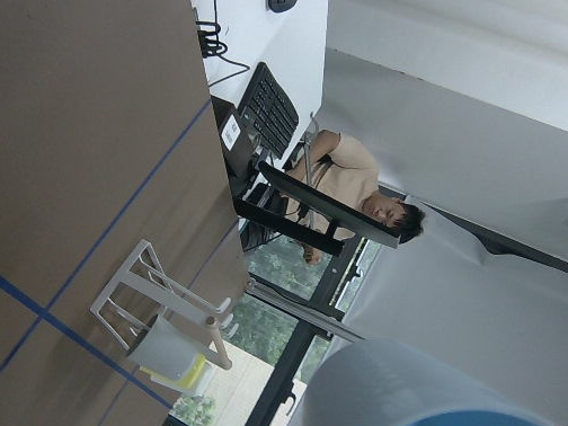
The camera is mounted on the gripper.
Q1. Is point [291, 305] or is point [550, 117] the farther one from the camera?
A1. point [550, 117]

Q2. Okay, point [531, 126] versus point [107, 43]: which one's closer to the camera?
A2. point [107, 43]

Q3. Can you see whether point [2, 71] or point [242, 278] is farther from the camera?
A3. point [242, 278]

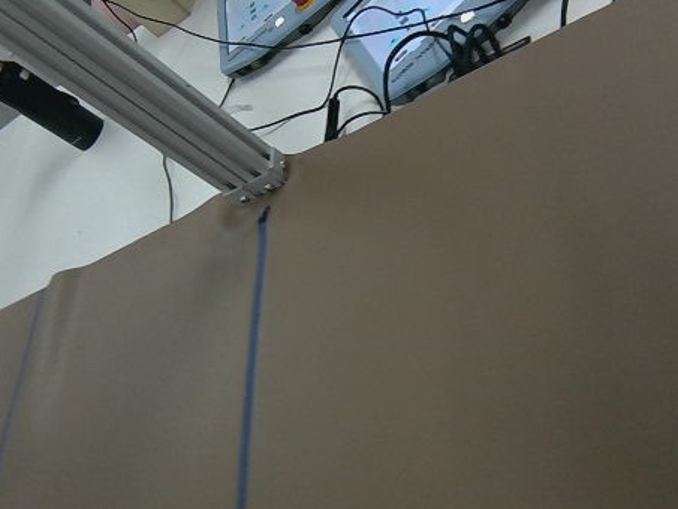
Q4. Is point [204, 66] or is point [416, 75] the farther one from the camera?
A4. point [204, 66]

Q5. Okay, point [63, 241] versus point [424, 363]: which one's closer to the camera?
A5. point [424, 363]

Q6. Can you see whether point [427, 234] or point [141, 20] is farther from the camera?
A6. point [141, 20]

